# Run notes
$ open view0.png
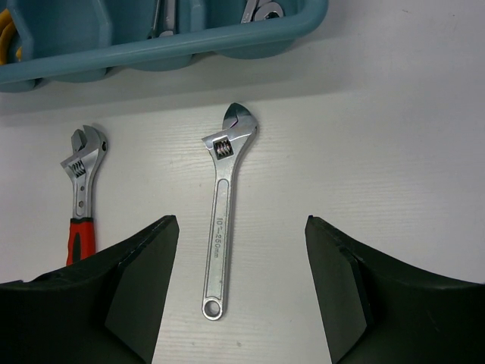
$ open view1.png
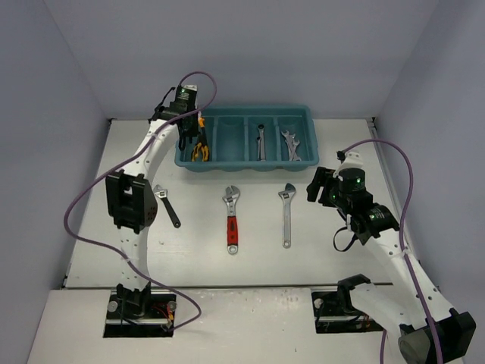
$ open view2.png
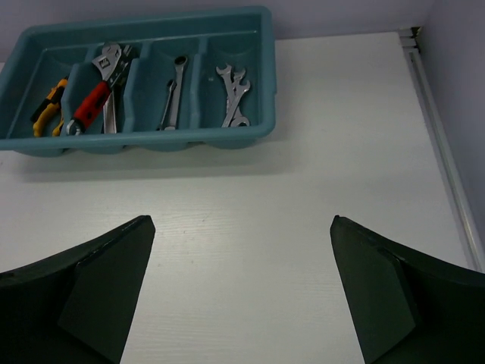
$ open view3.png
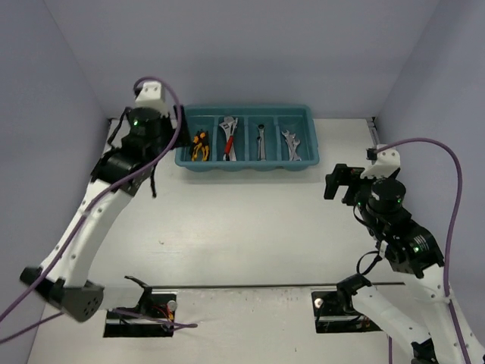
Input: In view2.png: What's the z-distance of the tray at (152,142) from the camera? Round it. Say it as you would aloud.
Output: Eighteen inches
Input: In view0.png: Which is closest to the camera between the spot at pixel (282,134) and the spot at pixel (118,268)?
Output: The spot at pixel (118,268)
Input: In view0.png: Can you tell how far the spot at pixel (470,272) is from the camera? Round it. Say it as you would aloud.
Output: Eleven inches
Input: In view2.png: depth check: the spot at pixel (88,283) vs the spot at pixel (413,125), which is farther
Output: The spot at pixel (413,125)
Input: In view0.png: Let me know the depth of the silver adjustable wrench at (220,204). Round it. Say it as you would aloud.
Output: Thirteen inches
